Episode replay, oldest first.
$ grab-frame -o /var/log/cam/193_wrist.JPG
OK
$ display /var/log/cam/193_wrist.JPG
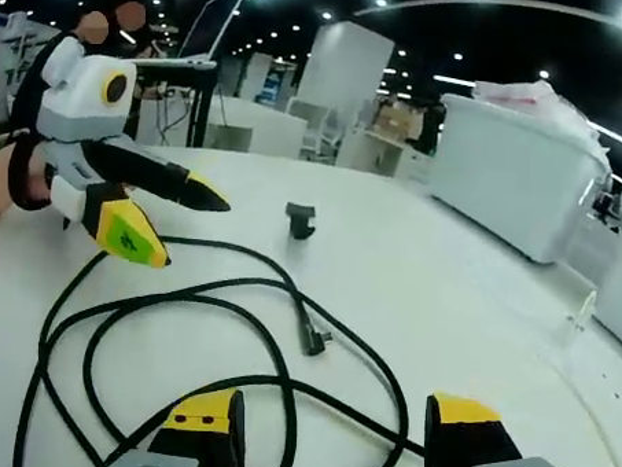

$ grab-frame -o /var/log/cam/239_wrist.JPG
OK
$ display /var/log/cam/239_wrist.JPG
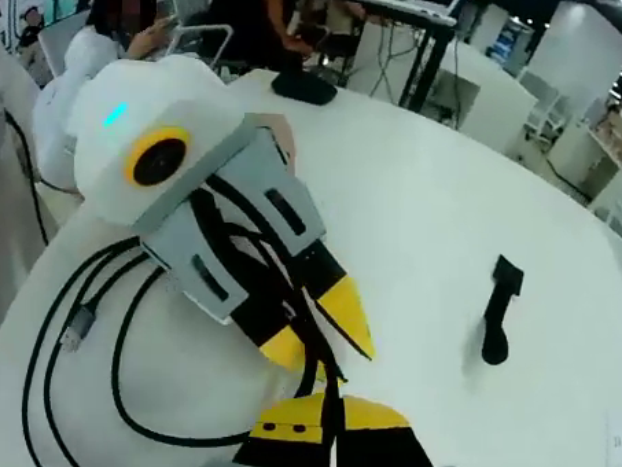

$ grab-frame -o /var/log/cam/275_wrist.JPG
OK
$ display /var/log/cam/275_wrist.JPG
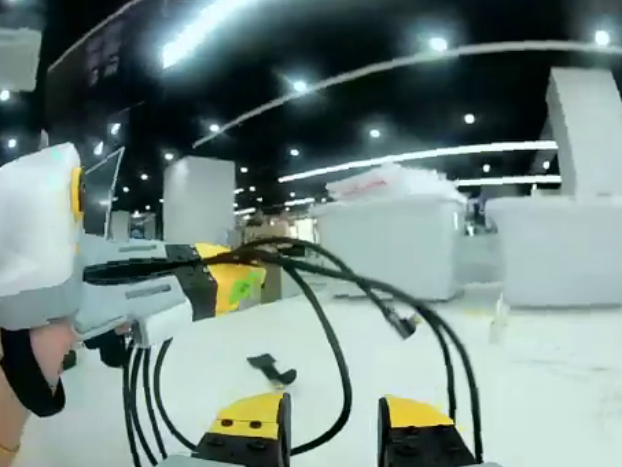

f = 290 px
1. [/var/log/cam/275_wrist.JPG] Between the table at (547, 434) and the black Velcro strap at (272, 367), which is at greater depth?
The black Velcro strap, it's more distant.
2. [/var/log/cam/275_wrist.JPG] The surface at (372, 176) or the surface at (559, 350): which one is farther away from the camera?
The farther one is the surface at (372, 176).
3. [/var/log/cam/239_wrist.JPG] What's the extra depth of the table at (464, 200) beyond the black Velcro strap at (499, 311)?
101 mm behind.
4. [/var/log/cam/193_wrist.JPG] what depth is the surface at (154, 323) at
Maybe 147 mm.
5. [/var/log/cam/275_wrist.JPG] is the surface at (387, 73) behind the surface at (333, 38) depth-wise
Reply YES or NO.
YES
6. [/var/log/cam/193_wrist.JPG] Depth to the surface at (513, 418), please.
Approximately 127 mm.
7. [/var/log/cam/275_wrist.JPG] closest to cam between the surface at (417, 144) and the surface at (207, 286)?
It looks like the surface at (207, 286) is nearer.
